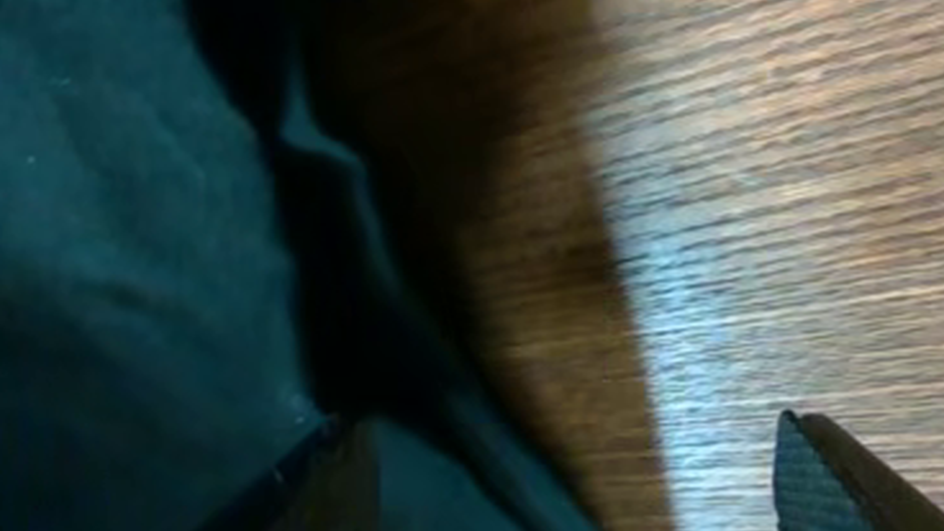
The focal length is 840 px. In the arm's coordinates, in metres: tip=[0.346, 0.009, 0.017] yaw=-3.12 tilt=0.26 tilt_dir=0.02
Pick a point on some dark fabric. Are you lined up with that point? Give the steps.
Dark fabric: pixel (14, 198)
Going straight down, the gripper lands at: (645, 308)
Offset right in the image ~ -0.107 m
Offset up in the image ~ 0.006 m
Image right, in the arm's axes = (cos(yaw), sin(yaw)) = (cos(-3.12), sin(-3.12)) = (-1.000, -0.022)
Image up, in the arm's axes = (-sin(yaw), cos(yaw)) = (0.022, -1.000)
Move = offset right * image right + offset up * image up = -0.107 * (-1.000, -0.022) + 0.006 * (0.022, -1.000) = (0.107, -0.004) m
Goal = tip + move = (0.346, 0.009) + (0.107, -0.004) = (0.453, 0.005) m
Length of the move = sqrt(0.107**2 + (-0.004)**2) = 0.107 m
Lined up (within 0.02 m)? 0.107 >= 0.02, so no
